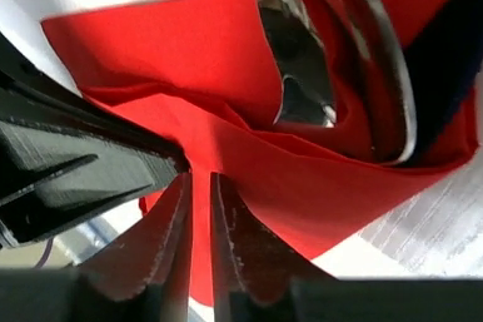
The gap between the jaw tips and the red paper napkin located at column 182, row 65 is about 4 cm.
